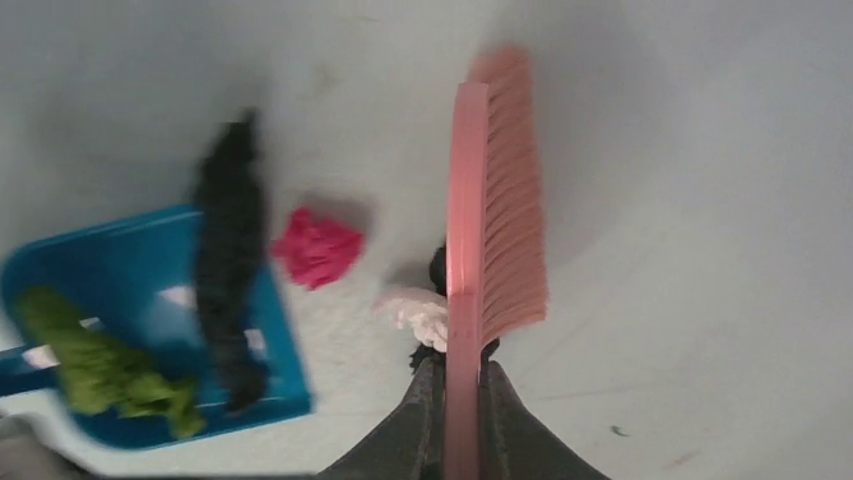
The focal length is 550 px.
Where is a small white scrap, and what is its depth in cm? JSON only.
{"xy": [417, 307], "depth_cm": 26.4}
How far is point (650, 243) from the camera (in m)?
0.266
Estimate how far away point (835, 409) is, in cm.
31.1
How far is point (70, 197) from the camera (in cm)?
25.4
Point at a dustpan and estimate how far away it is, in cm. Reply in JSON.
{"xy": [116, 264], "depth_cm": 26.3}
